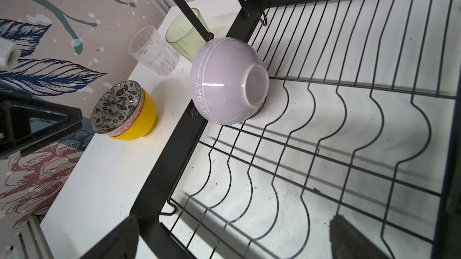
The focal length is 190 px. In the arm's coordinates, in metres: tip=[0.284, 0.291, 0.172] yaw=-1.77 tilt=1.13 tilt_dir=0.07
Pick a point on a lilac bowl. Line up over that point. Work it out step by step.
Lilac bowl: at (228, 75)
Spot straight below the gripper: (301, 238)
Offset right in the image ≈ -0.027 m
Offset up in the image ≈ 0.143 m
Image right, in the arm's axes = (cos(yaw), sin(yaw)) = (cos(-1.77), sin(-1.77)) = (-0.198, -0.980)
Image up, in the arm's axes = (-sin(yaw), cos(yaw)) = (0.980, -0.198)
Move = offset right × image right + offset up × image up = -0.027 × (-0.198, -0.980) + 0.143 × (0.980, -0.198) = (0.145, -0.002) m
Goal = tip + move = (0.284, 0.291) + (0.145, -0.002) = (0.429, 0.289) m
Length of the move = √(0.145² + (-0.002)²) = 0.145 m
Lined up to begin with (within 0.02 m)? 0.145 ≥ 0.02, so no
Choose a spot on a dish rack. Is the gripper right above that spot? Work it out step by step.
Dish rack: at (358, 144)
Spot straight below the gripper: (301, 238)
Offset right in the image ≈ 0.079 m
Offset up in the image ≈ 0.079 m
Image right, in the arm's axes = (cos(yaw), sin(yaw)) = (cos(-1.77), sin(-1.77)) = (-0.198, -0.980)
Image up, in the arm's axes = (-sin(yaw), cos(yaw)) = (0.980, -0.198)
Move = offset right × image right + offset up × image up = 0.079 × (-0.198, -0.980) + 0.079 × (0.980, -0.198) = (0.062, -0.093) m
Goal = tip + move = (0.284, 0.291) + (0.062, -0.093) = (0.346, 0.198) m
Length of the move = √(0.062² + (-0.093)²) = 0.112 m
Lined up (within 0.02 m)? 0.112 ≥ 0.02, so no
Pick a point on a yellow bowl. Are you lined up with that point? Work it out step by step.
Yellow bowl: at (142, 126)
Spot straight below the gripper: (301, 238)
Offset right in the image ≈ -0.264 m
Offset up in the image ≈ 0.185 m
Image right, in the arm's axes = (cos(yaw), sin(yaw)) = (cos(-1.77), sin(-1.77)) = (-0.198, -0.980)
Image up, in the arm's axes = (-sin(yaw), cos(yaw)) = (0.980, -0.198)
Move = offset right × image right + offset up × image up = -0.264 × (-0.198, -0.980) + 0.185 × (0.980, -0.198) = (0.234, 0.222) m
Goal = tip + move = (0.284, 0.291) + (0.234, 0.222) = (0.518, 0.513) m
Length of the move = √(0.234² + 0.222²) = 0.323 m
Lined up (within 0.02 m)? 0.323 ≥ 0.02, so no
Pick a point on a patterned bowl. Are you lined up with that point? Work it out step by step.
Patterned bowl: at (116, 111)
Spot straight below the gripper: (301, 238)
Offset right in the image ≈ -0.341 m
Offset up in the image ≈ 0.234 m
Image right, in the arm's axes = (cos(yaw), sin(yaw)) = (cos(-1.77), sin(-1.77)) = (-0.198, -0.980)
Image up, in the arm's axes = (-sin(yaw), cos(yaw)) = (0.980, -0.198)
Move = offset right × image right + offset up × image up = -0.341 × (-0.198, -0.980) + 0.234 × (0.980, -0.198) = (0.297, 0.288) m
Goal = tip + move = (0.284, 0.291) + (0.297, 0.288) = (0.581, 0.579) m
Length of the move = √(0.297² + 0.288²) = 0.414 m
Lined up (within 0.02 m)? 0.414 ≥ 0.02, so no
